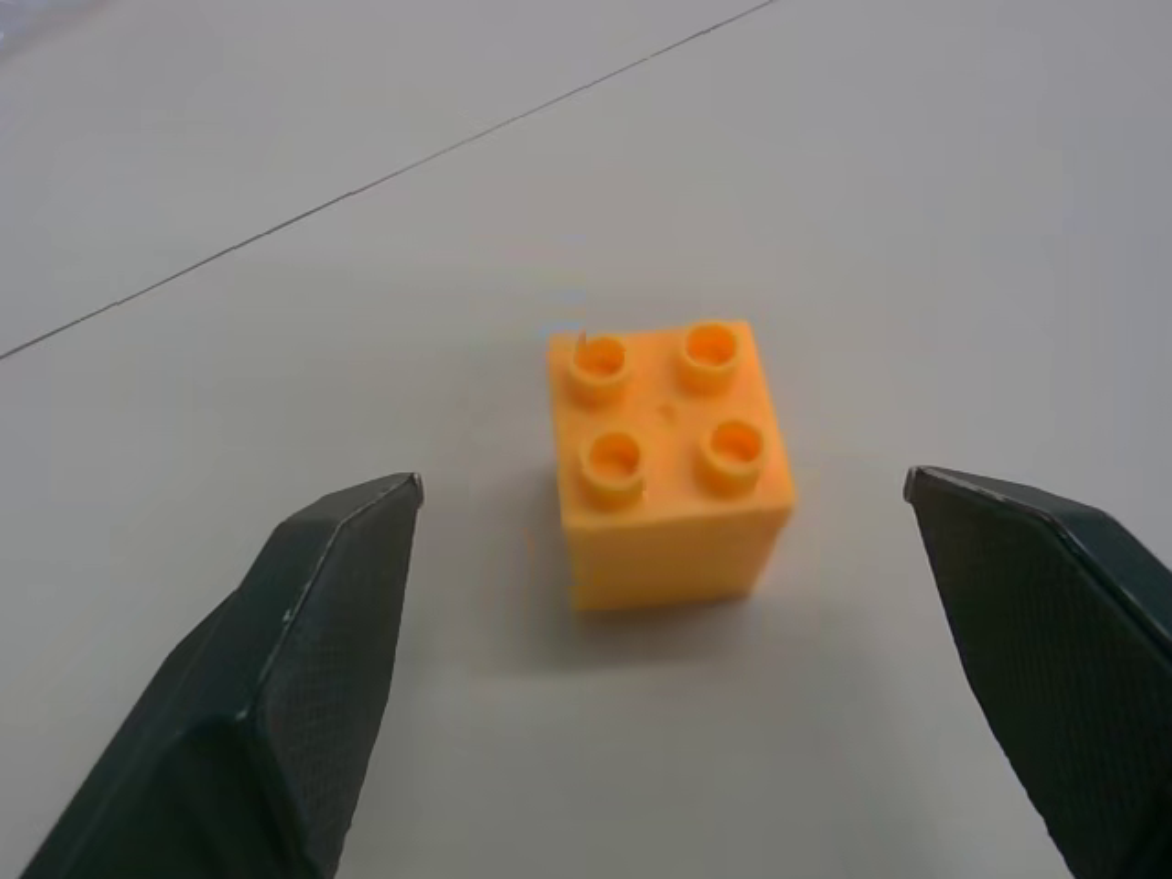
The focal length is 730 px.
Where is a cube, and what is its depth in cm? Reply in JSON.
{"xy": [672, 467], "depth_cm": 9.9}
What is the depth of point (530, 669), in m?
0.115
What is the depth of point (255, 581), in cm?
6.4
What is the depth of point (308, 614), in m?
0.062
